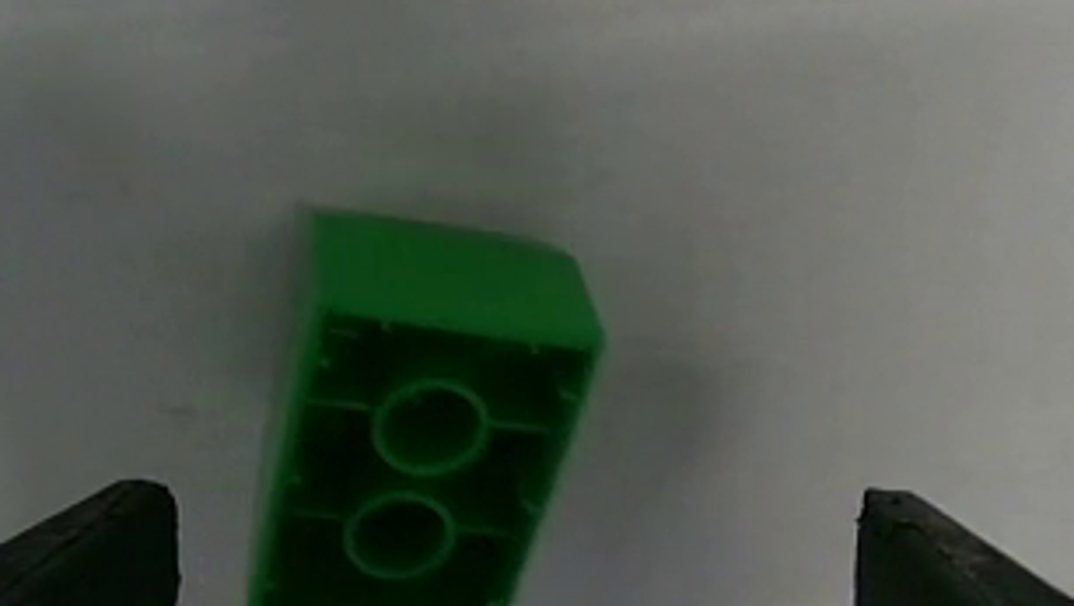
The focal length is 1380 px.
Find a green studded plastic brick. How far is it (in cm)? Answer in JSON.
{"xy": [449, 348], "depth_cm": 15.1}
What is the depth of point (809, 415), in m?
0.190
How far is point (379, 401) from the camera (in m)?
0.149
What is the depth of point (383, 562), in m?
0.163
